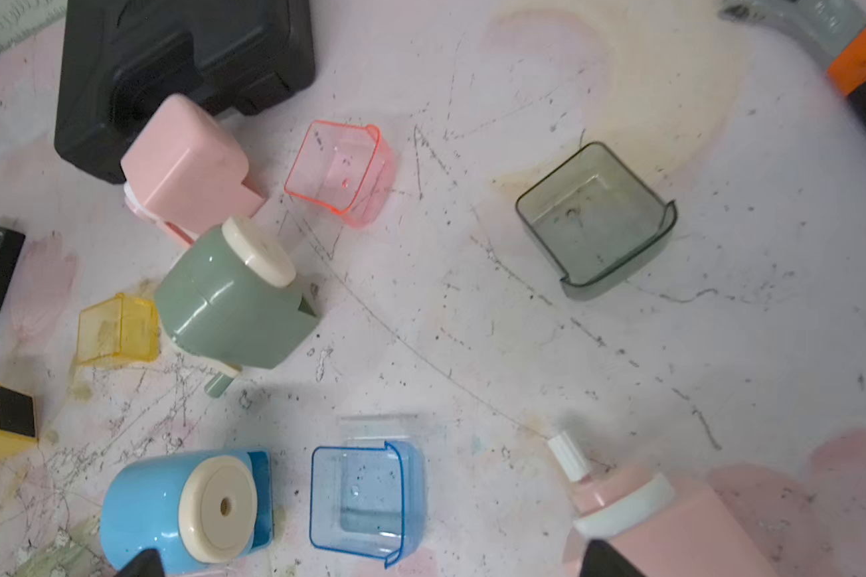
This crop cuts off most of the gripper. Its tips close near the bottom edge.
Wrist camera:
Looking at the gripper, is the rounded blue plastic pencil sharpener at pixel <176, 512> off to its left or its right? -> left
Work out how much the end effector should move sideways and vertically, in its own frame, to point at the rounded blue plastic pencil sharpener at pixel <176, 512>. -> Move the gripper 9.4 centimetres left and 8.9 centimetres down.
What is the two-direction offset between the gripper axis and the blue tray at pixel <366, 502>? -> The sideways and vertical offset from the gripper's axis to the blue tray at pixel <366, 502> is 0.2 centimetres left and 12.1 centimetres down.
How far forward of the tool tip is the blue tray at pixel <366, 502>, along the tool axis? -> I'd say 12.7 centimetres.
